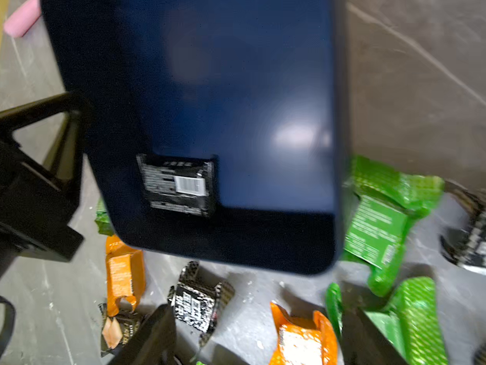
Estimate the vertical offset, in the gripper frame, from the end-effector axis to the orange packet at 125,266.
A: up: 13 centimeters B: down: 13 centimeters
B
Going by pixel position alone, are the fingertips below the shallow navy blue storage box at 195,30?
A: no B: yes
B
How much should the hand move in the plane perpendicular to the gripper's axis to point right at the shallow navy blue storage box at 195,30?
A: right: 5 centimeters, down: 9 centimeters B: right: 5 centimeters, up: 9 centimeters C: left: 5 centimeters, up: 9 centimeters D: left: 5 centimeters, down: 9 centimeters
C
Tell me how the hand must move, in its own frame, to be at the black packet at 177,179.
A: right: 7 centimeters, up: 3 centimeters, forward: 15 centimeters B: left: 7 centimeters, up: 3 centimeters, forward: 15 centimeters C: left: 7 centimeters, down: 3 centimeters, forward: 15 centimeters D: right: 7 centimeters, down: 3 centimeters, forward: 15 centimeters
C
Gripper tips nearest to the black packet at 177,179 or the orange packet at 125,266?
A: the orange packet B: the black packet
B
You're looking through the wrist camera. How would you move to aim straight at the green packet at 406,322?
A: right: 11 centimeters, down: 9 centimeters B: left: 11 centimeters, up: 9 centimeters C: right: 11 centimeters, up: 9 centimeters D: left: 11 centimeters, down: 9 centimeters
A
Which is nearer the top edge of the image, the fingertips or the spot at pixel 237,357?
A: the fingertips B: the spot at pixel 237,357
A
